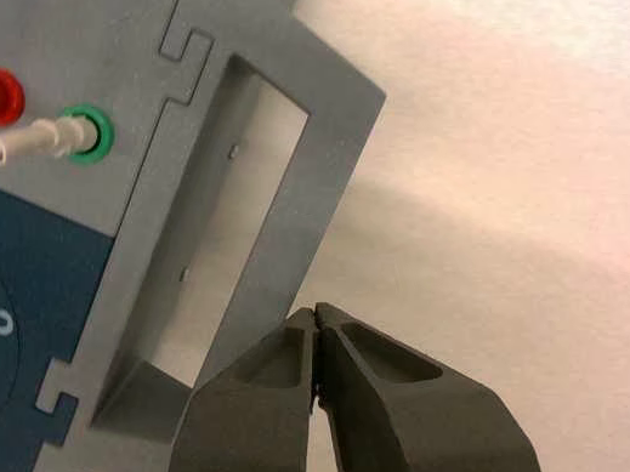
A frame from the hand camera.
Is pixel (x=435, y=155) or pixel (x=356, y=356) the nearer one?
Pixel (x=356, y=356).
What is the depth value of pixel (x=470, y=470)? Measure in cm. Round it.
7 centimetres.
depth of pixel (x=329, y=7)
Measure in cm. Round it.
20 centimetres.
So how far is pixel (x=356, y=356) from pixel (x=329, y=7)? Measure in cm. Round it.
15 centimetres.
